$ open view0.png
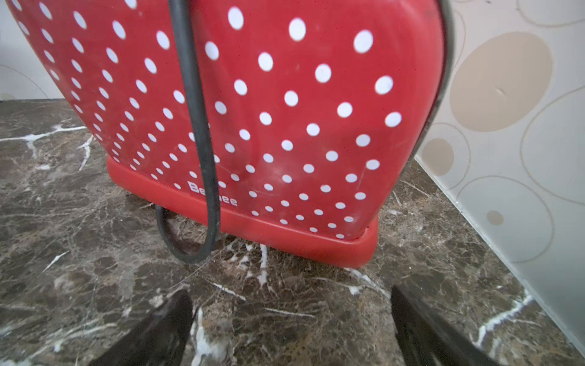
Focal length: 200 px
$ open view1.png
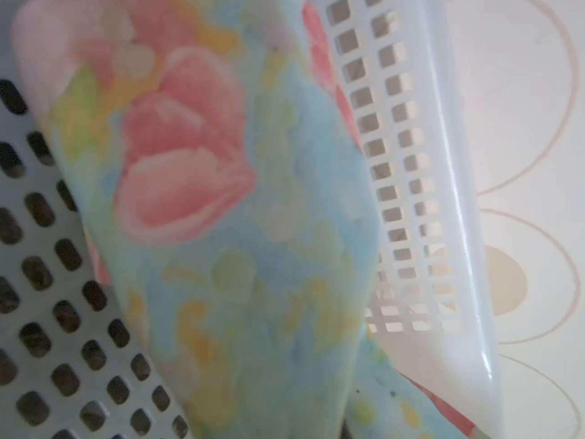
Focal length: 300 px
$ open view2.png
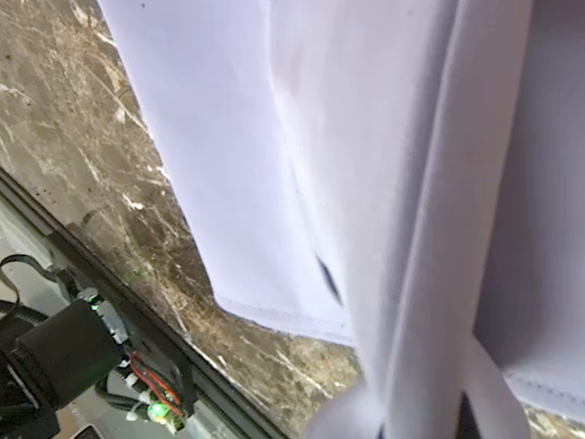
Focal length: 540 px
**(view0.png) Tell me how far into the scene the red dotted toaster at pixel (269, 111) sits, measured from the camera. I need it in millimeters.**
~97 millimetres

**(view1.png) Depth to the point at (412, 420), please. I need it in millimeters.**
~73 millimetres

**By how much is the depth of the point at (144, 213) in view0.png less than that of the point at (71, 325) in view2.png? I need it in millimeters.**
297 millimetres

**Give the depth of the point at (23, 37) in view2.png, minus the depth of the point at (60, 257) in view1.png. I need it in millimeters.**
301 millimetres

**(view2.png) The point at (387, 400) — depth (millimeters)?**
~82 millimetres

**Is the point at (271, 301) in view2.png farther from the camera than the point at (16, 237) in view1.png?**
yes

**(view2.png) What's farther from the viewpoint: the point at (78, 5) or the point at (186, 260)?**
the point at (186, 260)

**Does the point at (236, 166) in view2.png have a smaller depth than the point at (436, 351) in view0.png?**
no

